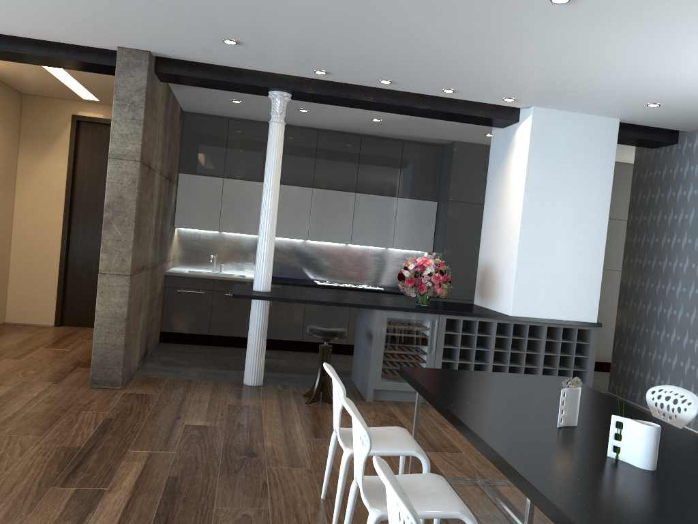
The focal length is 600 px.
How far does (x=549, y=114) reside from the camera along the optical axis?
5924 mm

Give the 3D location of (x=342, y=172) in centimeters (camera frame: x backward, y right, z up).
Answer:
(-831, -9, 123)

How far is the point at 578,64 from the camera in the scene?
178 inches

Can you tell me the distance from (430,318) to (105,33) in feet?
12.4

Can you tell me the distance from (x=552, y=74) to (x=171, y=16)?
2.95 m

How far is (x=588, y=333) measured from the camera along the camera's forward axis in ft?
20.4

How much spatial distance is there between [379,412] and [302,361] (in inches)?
80.9

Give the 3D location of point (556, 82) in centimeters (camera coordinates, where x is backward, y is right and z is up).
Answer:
(-502, 172, 149)

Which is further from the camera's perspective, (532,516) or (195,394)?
(195,394)

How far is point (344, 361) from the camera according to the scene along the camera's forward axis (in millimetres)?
7636

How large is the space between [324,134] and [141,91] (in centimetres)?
331

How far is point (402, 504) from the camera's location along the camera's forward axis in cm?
170

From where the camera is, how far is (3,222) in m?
7.59

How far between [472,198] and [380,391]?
3403mm

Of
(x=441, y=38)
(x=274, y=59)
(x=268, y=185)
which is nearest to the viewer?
(x=441, y=38)

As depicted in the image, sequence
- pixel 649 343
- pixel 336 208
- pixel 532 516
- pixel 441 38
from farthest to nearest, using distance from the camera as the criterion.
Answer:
pixel 336 208, pixel 649 343, pixel 441 38, pixel 532 516

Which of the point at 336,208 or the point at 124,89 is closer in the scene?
the point at 124,89

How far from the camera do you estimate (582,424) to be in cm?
298

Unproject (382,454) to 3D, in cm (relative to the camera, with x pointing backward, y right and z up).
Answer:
(-316, 17, -100)

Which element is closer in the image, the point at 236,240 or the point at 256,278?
the point at 256,278

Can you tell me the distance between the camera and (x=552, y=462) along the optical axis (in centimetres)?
238

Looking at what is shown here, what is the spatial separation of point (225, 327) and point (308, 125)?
2.87 meters

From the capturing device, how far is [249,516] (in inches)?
127
